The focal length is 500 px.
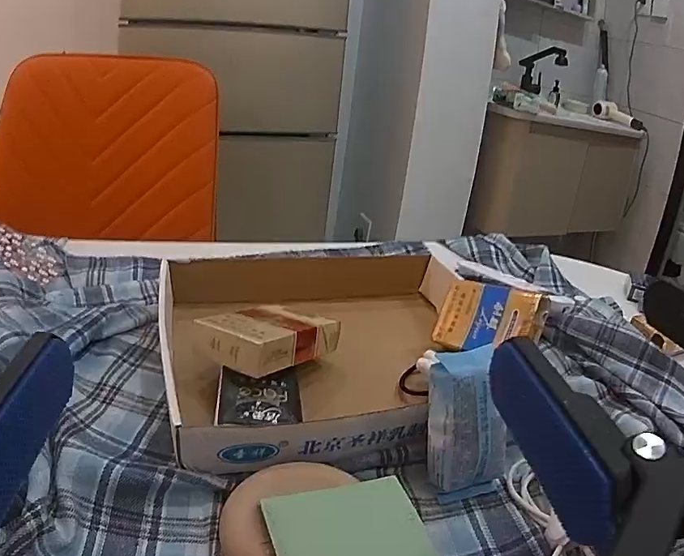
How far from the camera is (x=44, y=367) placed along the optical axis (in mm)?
91

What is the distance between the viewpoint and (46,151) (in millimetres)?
599

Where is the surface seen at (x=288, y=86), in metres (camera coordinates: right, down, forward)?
(-0.115, -0.429, 1.057)

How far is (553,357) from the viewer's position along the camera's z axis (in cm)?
38.8

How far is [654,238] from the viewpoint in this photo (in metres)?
1.801

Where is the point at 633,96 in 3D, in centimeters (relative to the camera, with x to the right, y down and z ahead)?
(129.4, -71.0, 179.3)

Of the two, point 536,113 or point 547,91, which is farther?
point 547,91

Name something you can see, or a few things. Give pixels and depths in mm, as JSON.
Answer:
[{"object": "blue tissue pack", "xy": [467, 415], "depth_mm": 248}, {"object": "round tan puff", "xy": [252, 512], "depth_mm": 210}, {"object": "open cardboard box", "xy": [191, 382], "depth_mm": 308}]

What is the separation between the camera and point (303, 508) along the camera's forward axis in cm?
21.3

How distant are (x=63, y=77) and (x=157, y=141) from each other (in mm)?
177

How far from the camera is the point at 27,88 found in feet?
1.881

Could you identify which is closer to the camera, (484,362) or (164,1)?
(484,362)

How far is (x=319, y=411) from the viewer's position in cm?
31.0

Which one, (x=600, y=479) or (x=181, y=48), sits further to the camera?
(x=181, y=48)

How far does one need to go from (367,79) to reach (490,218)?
0.610 metres

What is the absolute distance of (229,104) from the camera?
1.029 metres

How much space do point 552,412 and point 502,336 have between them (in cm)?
25.8

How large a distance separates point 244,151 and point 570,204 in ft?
3.893
